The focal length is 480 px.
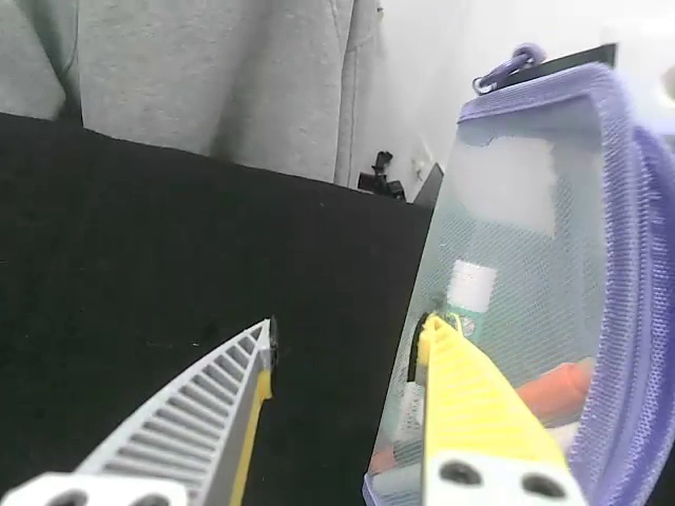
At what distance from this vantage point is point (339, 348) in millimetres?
394

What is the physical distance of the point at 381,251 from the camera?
44.6cm

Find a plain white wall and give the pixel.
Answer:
[443,63]

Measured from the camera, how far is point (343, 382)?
370 mm

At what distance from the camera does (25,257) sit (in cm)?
35.5

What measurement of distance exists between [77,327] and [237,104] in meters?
0.30

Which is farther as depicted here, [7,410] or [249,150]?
[249,150]

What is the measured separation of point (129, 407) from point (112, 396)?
1.4cm

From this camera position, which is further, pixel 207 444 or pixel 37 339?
pixel 37 339

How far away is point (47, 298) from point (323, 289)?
0.21m

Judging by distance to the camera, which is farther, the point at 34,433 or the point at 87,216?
the point at 87,216

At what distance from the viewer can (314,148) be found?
572 millimetres

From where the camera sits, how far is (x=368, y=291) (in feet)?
1.41

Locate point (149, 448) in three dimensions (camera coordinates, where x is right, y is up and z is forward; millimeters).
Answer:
(-33, -35, 84)

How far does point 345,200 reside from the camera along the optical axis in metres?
0.45

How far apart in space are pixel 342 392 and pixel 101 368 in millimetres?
169

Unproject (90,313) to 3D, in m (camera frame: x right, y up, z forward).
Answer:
(-0.180, -0.045, 0.348)

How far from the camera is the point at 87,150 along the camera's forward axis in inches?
15.32
